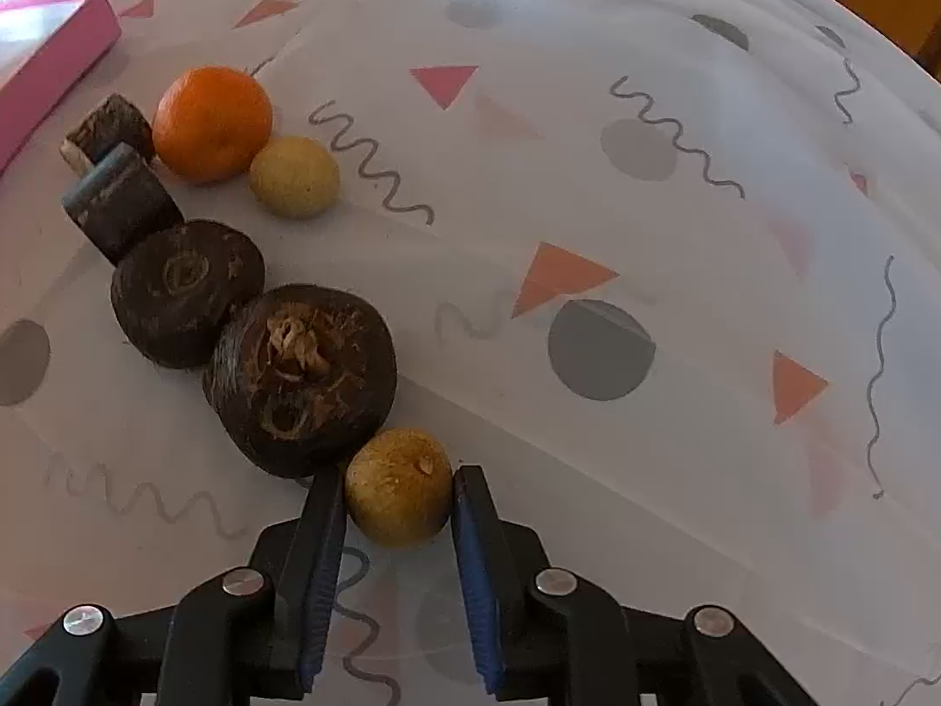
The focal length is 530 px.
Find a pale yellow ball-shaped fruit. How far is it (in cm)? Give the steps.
Location: (295, 176)
Edges: (266, 208), (326, 148)
Size in the image = sqrt((326 - 266)^2 + (208 - 148)^2) = 85 px
Real size ≈ 2.6 cm
Distance = focal length * real size / size in the image = 530 * 2.6 / 85 = 16.2 cm
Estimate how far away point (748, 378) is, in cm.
13.5
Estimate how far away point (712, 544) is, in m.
0.118
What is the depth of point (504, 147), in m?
0.174
